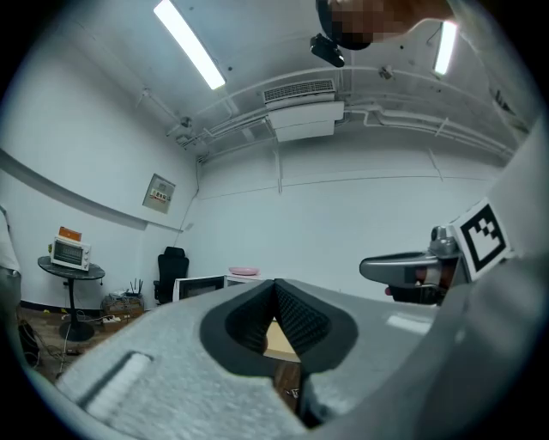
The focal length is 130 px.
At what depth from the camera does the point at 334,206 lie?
1.544 m

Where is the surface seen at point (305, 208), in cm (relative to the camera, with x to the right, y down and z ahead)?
(41.7, -9.7, 165.4)

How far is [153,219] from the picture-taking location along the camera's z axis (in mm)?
1598

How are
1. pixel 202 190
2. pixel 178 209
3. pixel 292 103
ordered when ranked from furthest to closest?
pixel 202 190
pixel 178 209
pixel 292 103

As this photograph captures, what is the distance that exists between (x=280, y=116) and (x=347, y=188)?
131.0 cm

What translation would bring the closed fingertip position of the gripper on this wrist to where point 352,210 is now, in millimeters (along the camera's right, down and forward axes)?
(964, -124, 1353)

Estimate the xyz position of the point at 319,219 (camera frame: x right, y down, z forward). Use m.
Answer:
(0.570, 0.047, 1.560)

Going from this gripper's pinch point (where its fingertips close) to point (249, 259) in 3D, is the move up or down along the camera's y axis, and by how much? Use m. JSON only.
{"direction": "down", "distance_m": 0.537}

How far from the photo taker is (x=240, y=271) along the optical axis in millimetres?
867

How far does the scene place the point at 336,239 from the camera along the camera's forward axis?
56.36 inches

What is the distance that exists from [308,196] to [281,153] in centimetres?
92.1

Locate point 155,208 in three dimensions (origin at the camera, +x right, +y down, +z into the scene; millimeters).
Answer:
(-1885, -118, 1642)

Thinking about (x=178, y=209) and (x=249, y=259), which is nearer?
(x=249, y=259)

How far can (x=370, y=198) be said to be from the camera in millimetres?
1425

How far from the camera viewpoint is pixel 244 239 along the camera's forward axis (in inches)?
71.01

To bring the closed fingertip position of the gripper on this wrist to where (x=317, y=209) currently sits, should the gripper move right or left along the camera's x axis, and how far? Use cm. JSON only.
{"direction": "right", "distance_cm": 55.4}

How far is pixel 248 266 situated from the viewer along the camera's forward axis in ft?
5.471

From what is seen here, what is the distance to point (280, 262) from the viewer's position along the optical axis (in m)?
1.556

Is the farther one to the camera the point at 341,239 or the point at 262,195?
the point at 262,195

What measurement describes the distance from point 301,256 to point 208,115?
2633 mm

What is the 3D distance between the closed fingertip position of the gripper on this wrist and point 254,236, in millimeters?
1694

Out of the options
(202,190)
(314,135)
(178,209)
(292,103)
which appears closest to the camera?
(292,103)

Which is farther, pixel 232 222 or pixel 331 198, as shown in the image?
pixel 232 222

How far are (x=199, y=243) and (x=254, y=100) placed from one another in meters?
2.542

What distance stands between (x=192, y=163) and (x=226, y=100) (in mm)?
1451

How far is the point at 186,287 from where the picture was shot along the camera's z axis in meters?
0.549

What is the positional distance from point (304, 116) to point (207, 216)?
218.1 cm
